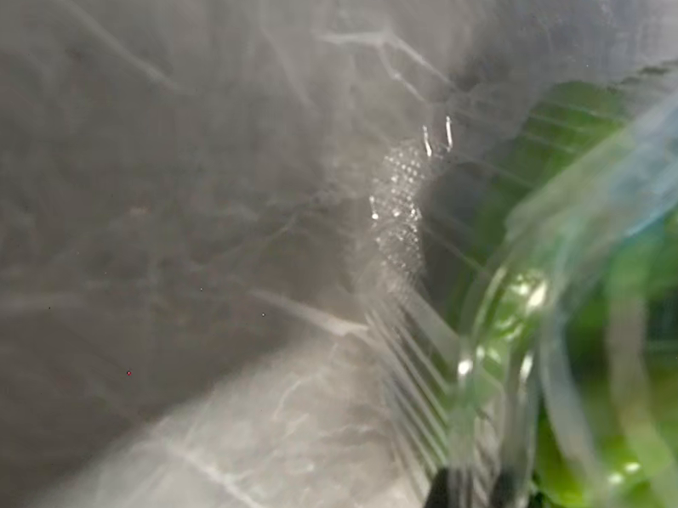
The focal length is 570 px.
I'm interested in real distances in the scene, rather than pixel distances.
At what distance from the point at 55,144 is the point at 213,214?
2.3 centimetres

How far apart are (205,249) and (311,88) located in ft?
0.092

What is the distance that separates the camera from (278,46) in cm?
8.8

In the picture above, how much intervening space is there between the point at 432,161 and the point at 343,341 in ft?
0.127

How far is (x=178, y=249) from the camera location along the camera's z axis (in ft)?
0.298

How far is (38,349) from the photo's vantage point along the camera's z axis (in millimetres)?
84

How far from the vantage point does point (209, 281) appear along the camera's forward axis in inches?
3.78

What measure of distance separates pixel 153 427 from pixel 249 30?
5.8cm

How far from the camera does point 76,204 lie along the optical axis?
8.0cm

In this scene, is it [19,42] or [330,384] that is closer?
[19,42]

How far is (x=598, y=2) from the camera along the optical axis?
14.1cm

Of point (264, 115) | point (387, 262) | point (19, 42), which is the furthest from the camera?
point (387, 262)

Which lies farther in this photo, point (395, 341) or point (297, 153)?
point (395, 341)

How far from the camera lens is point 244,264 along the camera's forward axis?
9.9 centimetres

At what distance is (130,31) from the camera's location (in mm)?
75

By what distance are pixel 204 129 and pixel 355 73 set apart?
27 millimetres

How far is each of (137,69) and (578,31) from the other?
11.2 centimetres

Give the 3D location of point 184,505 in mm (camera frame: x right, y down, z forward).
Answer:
(-23, 38, 109)

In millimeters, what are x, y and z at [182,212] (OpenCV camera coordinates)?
(-21, -6, 89)

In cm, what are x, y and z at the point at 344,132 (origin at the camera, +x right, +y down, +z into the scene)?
(0.1, -2.0, 10.2)

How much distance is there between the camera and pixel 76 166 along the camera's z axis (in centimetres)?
7.8

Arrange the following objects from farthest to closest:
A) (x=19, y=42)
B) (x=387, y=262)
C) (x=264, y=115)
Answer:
1. (x=387, y=262)
2. (x=264, y=115)
3. (x=19, y=42)

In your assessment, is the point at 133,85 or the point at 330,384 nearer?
the point at 133,85
